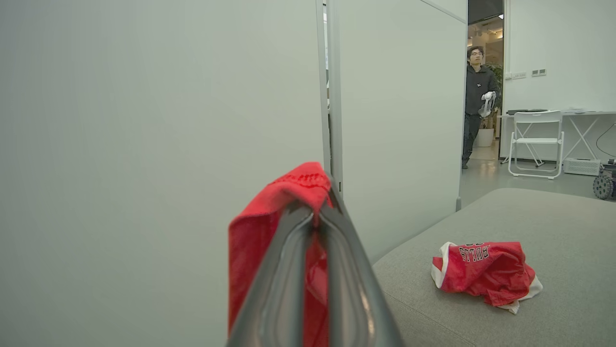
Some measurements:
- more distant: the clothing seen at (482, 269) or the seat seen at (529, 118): The seat
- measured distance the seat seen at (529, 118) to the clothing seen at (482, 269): 3.4m
